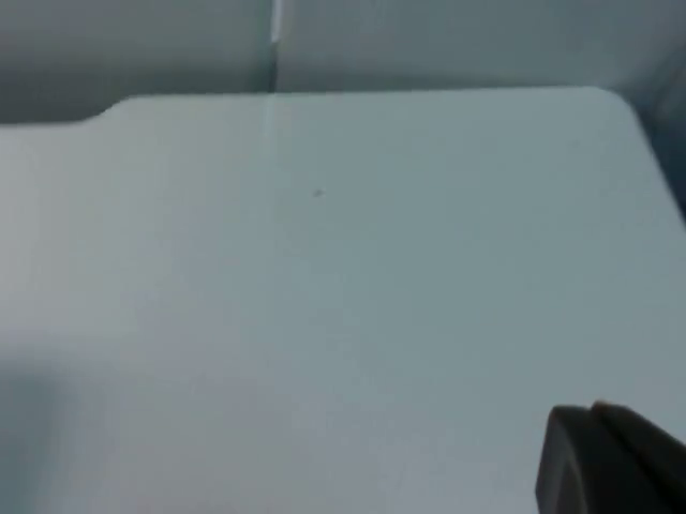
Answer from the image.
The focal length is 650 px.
At what distance from the camera does the grey partition near (429,44) appear, in centimetres? Reply in plain English. Answer: Relative to the camera, the grey partition near (429,44) sits at a depth of 65.7 cm.
Let me check the distance from the grey partition near (429,44) to the spot at pixel (221,367). Report lengths in centimetres. Reply in plain English. Answer: The spot at pixel (221,367) lies at a distance from the grey partition near (429,44) of about 38.7 cm.
How far is the spot at pixel (681,54) from where the picture was taken, in centimetres? Reply in plain English. Answer: Measured from the camera, the spot at pixel (681,54) is 68.3 cm away.
What's the range from the camera to the spot at pixel (346,316), in centimetres? Reply in plain English. Answer: Relative to the camera, the spot at pixel (346,316) sits at a depth of 52.2 cm.
Does the spot at pixel (282,77) appear deeper in the image than the spot at pixel (476,363)? Answer yes or no. Answer: Yes.
Say whether the spot at pixel (263,95) is located less than 100 cm from the camera that shot this. Answer yes or no. Answer: Yes.
Would you say the spot at pixel (221,367) is behind the spot at pixel (257,77), depth-wise, from the camera's view? Answer yes or no. Answer: No.
